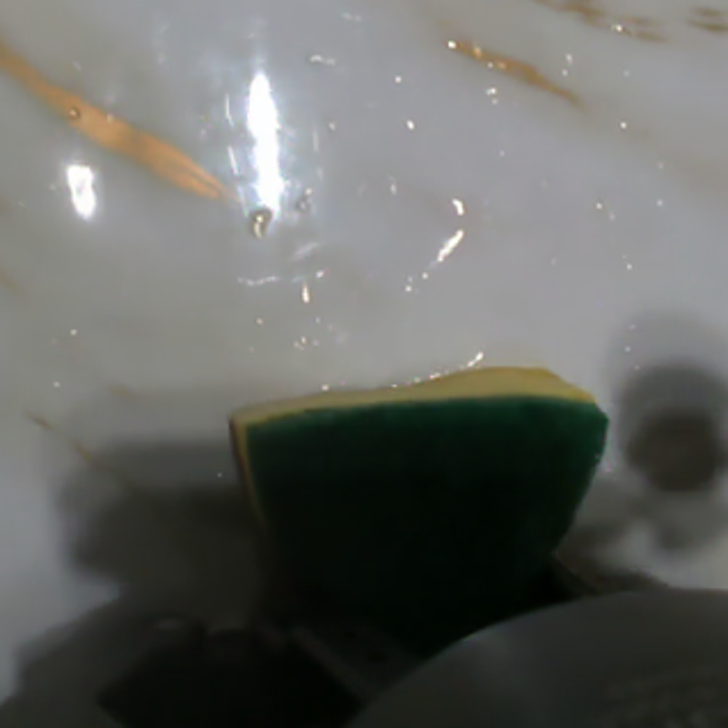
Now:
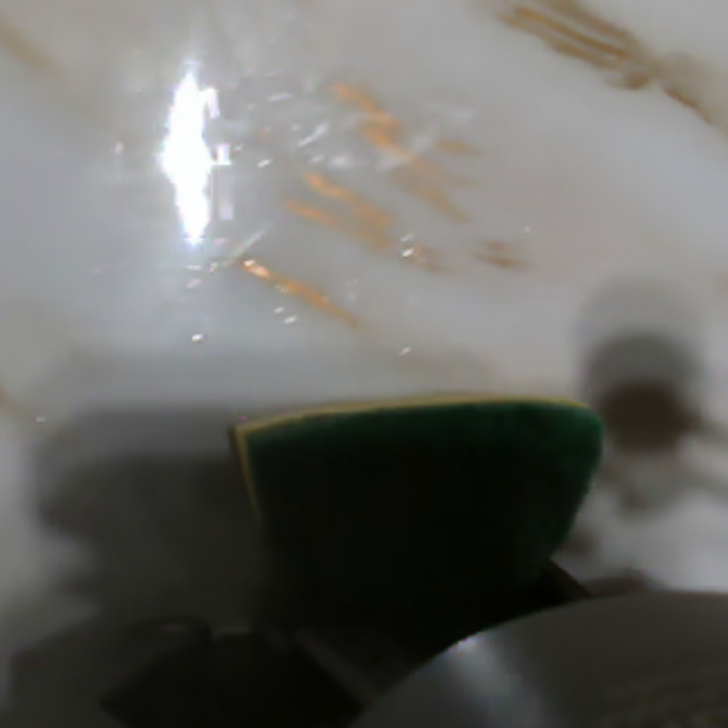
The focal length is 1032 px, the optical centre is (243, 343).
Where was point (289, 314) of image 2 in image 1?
[504, 92]
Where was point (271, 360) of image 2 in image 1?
[489, 140]
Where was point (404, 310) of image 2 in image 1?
[620, 80]
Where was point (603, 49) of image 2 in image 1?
out of view
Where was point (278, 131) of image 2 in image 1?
out of view
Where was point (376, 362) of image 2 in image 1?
[595, 136]
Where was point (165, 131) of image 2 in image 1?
out of view
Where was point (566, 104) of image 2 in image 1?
out of view
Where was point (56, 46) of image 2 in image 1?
out of view
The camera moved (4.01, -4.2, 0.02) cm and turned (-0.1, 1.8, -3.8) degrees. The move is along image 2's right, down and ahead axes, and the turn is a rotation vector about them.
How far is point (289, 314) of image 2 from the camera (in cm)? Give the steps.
Match in image 1: (504, 92)
Lens distortion: small
Without the rotation = (504, 92) rotated by (0.1, -1.8, 3.8) degrees = (486, 109)
Parallax in y = 109 - 314 = -205 px
Pixels from centre = 109 - 343 = -234 px
Depth = (focal length * move down - pixels from centre * move ahead) / parallax = (1032 * (-4.2) - (-234) * 0.02) / (-205) = (-4334.4 - (-4.68)) / (-205) = -4329.72 / (-205) = 21.1 cm
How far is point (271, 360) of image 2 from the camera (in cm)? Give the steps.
Match in image 1: (489, 140)
Lens distortion: small
Without the rotation = (489, 140) rotated by (0.1, -1.8, 3.8) degrees = (468, 155)
Parallax in y = 155 - 360 = -205 px
Pixels from centre = 155 - 343 = -188 px
Depth = (focal length * move down - pixels from centre * move ahead) / parallax = (1032 * (-4.2) - (-188) * 0.02) / (-205) = (-4334.4 - (-3.76)) / (-205) = -4330.64 / (-205) = 21.1 cm
